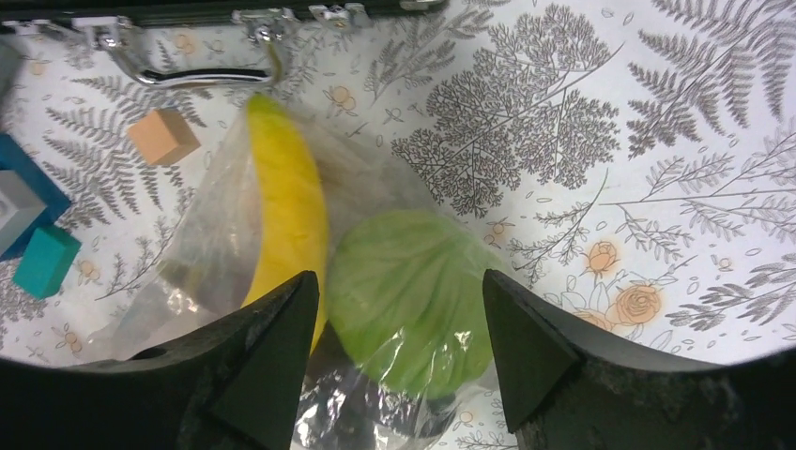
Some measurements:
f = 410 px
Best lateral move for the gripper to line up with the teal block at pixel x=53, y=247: left.
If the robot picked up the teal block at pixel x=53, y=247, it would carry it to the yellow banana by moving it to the right in the frame.
